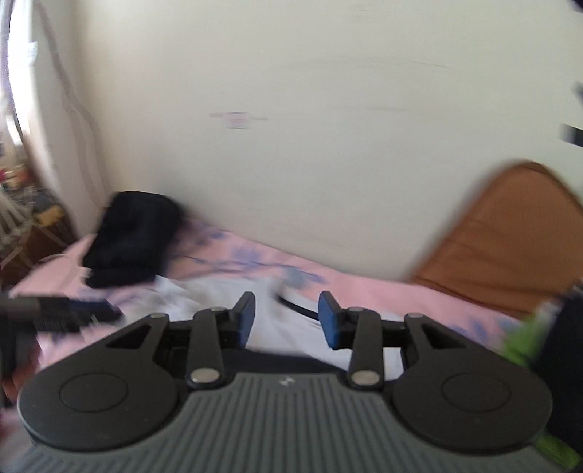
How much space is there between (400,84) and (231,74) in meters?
0.226

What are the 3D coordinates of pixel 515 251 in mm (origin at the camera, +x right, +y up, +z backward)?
(268, -18, -236)

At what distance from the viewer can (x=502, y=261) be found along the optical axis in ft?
0.825

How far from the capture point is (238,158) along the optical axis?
0.408 m

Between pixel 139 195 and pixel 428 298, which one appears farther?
pixel 139 195

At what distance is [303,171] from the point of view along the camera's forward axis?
0.363 meters

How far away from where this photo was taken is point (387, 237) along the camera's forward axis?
1.144ft

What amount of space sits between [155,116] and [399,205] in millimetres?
458

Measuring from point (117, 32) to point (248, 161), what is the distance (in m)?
0.441

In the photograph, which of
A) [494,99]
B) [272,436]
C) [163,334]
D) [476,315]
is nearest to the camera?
[272,436]

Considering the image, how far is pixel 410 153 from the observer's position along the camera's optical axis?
0.908 feet

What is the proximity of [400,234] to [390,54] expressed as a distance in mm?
223

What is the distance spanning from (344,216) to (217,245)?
0.681 ft

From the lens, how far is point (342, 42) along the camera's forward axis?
0.244m

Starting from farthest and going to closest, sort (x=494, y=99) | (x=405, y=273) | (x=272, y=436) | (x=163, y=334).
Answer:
1. (x=405, y=273)
2. (x=494, y=99)
3. (x=163, y=334)
4. (x=272, y=436)

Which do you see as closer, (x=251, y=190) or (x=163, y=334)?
(x=163, y=334)

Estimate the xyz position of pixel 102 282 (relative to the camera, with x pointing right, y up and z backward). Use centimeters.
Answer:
(-29.3, -7.5, -36.7)

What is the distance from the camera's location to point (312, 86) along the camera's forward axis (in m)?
0.291

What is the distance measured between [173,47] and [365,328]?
48.0 cm

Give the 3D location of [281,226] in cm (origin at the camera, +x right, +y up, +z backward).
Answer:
(-0.6, 1.5, -43.6)

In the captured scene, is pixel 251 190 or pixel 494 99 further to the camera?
pixel 251 190

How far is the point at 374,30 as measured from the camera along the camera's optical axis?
0.718 ft

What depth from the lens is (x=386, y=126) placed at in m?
0.275
